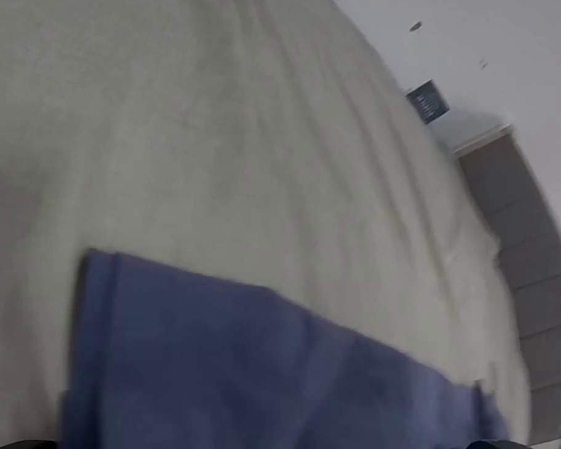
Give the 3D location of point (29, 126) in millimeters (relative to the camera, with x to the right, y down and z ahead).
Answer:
(-88, -38, 101)

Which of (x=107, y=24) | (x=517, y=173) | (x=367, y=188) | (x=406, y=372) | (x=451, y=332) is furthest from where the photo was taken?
(x=517, y=173)

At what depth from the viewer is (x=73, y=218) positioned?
0.343 feet

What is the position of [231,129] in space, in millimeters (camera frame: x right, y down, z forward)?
(-27, -55, 193)

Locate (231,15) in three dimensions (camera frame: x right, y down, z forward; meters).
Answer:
(-0.038, -0.175, 0.257)

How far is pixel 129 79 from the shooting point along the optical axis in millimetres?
147

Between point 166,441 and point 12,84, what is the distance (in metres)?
0.141

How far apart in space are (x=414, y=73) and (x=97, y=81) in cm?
126.9

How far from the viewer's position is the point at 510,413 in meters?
0.697

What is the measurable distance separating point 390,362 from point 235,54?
9.75 inches

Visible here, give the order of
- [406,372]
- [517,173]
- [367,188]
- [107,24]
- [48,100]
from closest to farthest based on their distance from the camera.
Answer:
1. [48,100]
2. [107,24]
3. [406,372]
4. [367,188]
5. [517,173]

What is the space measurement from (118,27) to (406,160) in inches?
19.18

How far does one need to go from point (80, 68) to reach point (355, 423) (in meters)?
0.232

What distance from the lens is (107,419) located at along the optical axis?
0.084 meters

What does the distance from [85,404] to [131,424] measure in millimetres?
16

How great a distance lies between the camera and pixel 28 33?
11.1 centimetres

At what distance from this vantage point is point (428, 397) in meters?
0.267

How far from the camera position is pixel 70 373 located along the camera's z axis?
8.4cm

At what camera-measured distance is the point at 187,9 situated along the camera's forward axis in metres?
0.211

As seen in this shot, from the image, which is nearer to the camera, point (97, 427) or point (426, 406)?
point (97, 427)

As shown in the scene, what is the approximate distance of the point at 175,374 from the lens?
0.110 metres

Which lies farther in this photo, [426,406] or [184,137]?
[426,406]

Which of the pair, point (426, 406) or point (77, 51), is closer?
point (77, 51)
